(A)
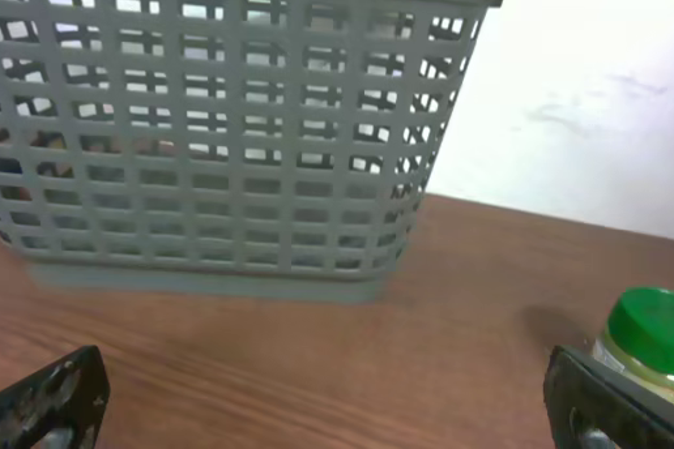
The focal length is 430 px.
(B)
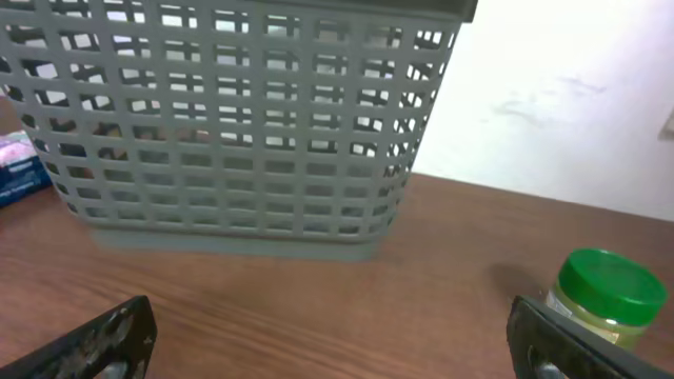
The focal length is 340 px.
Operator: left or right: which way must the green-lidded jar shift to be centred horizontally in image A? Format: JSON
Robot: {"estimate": "left"}
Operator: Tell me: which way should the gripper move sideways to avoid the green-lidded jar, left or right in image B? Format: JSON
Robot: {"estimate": "left"}
